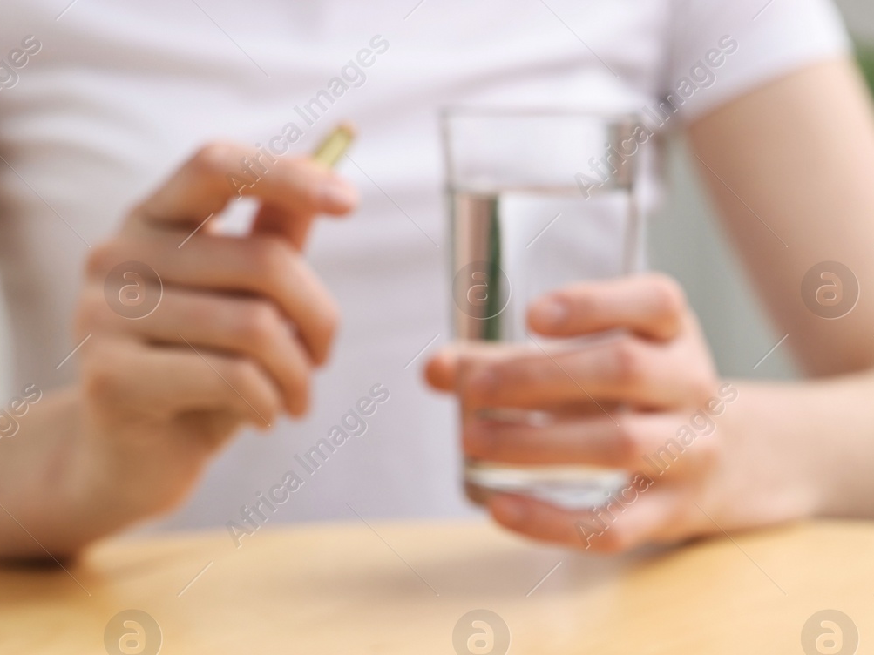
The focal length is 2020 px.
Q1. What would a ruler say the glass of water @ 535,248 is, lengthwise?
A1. 0.132 metres

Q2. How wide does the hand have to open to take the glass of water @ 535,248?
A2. 0.066 metres

